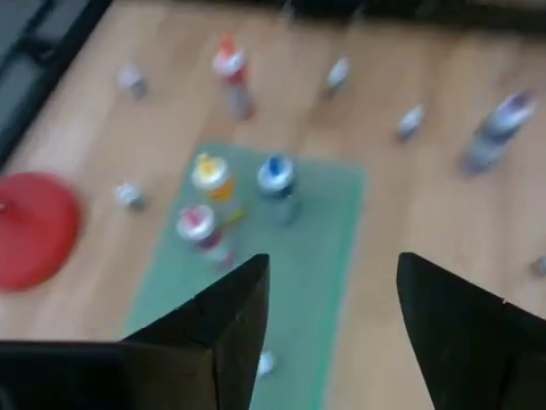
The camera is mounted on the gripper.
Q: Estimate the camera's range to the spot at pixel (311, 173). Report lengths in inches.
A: 17.9
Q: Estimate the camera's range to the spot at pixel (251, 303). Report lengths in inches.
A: 3.3
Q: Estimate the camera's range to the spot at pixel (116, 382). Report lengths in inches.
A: 1.6
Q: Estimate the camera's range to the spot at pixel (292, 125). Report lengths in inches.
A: 19.3
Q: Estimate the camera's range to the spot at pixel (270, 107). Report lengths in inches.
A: 19.9
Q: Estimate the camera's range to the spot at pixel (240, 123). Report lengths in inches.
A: 19.6
